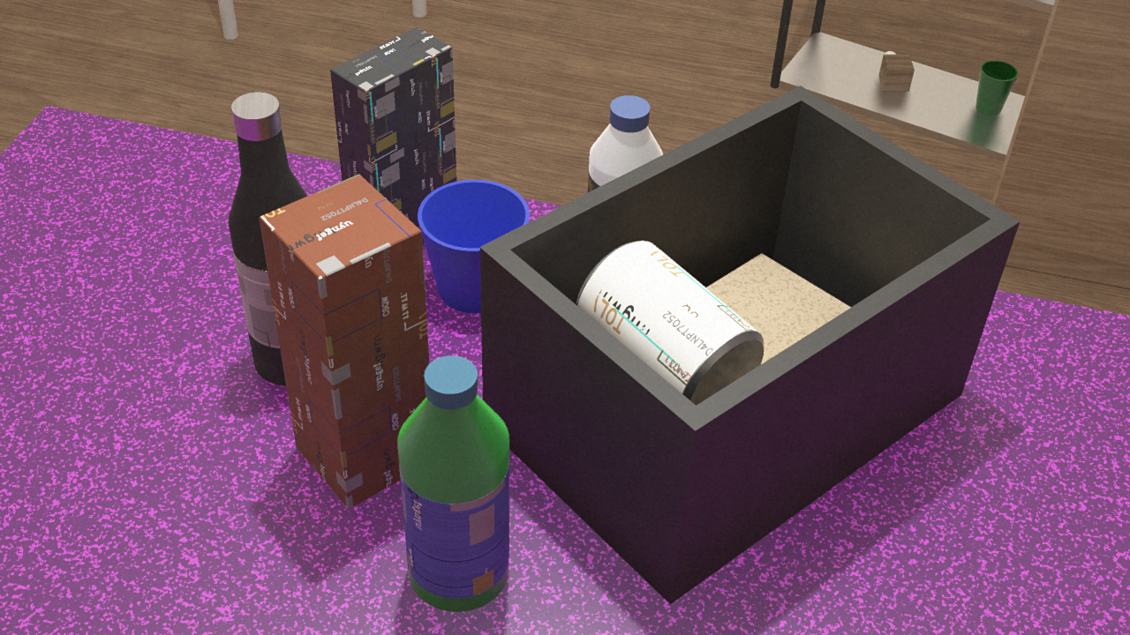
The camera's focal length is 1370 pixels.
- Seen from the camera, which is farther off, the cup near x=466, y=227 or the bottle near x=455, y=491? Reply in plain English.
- Of the cup near x=466, y=227 and the bottle near x=455, y=491, the one with the larger depth is the cup.
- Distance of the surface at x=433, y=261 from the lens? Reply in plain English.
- The surface at x=433, y=261 lies at roughly 1052 millimetres from the camera.
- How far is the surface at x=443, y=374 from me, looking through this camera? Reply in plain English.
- Seen from the camera, the surface at x=443, y=374 lies at a depth of 775 millimetres.
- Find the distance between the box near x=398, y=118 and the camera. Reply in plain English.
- Measured from the camera, the box near x=398, y=118 is 1035 millimetres away.
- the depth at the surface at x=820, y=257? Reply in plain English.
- The range from the camera to the surface at x=820, y=257 is 1069 millimetres.
